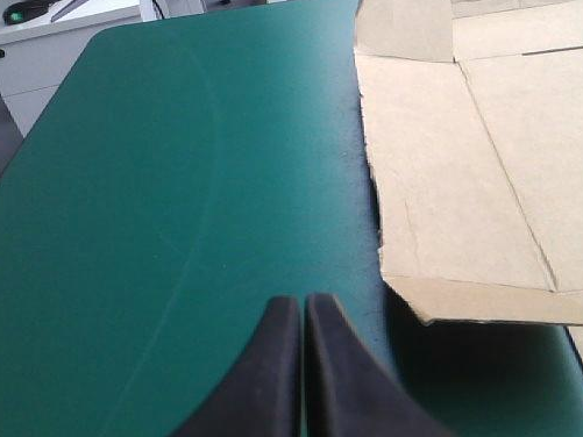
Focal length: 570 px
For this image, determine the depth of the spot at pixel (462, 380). 30.1 cm
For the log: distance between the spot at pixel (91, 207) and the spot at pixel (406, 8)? 34.4 cm
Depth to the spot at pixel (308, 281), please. 36.6 cm
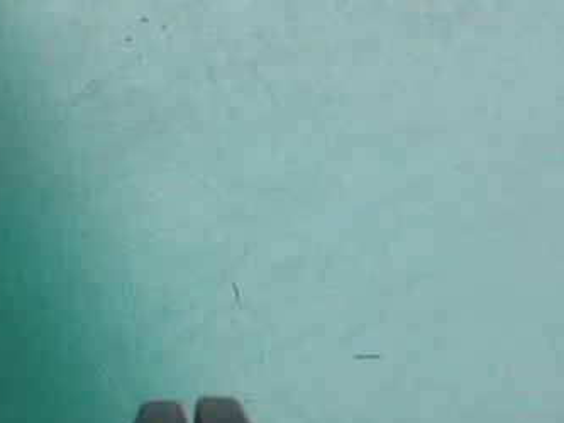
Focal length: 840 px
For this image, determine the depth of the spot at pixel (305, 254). 31.2 cm
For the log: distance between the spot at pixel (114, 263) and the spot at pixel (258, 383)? 7.3 cm
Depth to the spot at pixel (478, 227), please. 31.7 cm
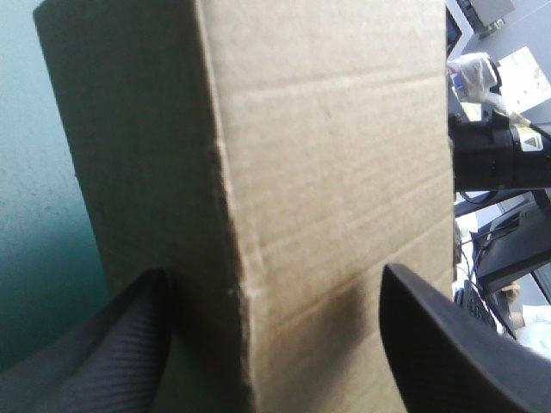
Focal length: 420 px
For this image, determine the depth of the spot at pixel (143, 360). 9.7 cm
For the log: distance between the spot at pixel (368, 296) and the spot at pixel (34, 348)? 26.2 cm
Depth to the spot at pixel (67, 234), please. 34.9 cm
